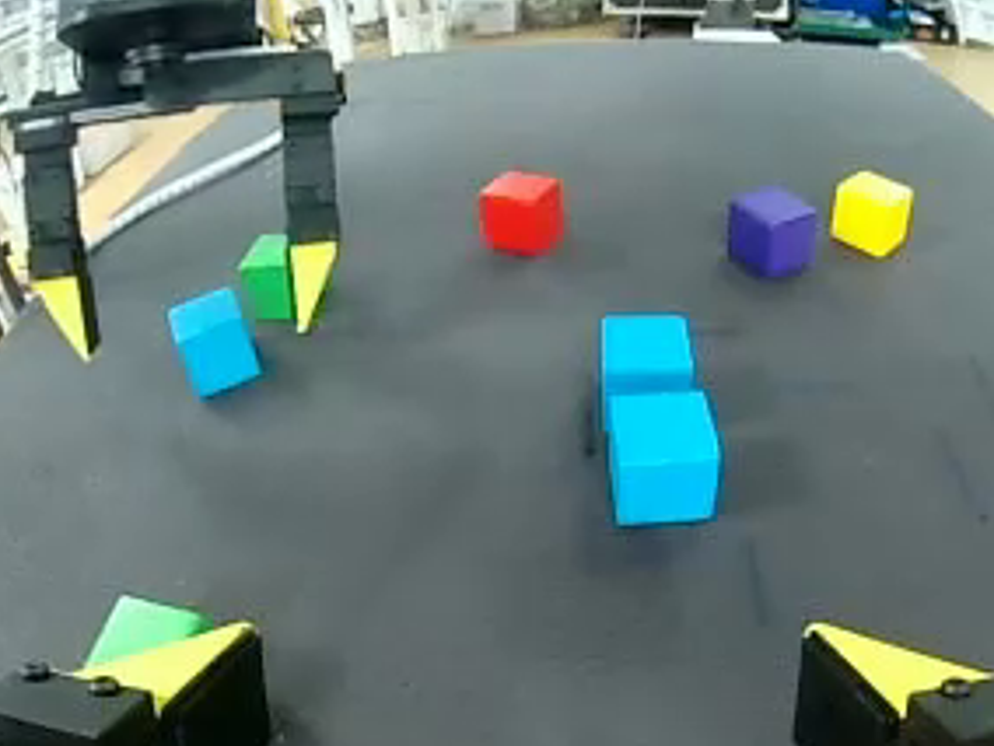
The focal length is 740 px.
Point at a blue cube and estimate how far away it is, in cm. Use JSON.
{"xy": [211, 341], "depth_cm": 27.7}
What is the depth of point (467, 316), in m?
0.321
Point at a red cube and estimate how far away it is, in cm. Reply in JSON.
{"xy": [523, 211], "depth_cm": 34.7}
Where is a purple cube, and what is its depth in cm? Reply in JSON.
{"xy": [771, 225], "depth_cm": 31.7}
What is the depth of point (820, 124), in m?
0.492
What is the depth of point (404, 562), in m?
0.220
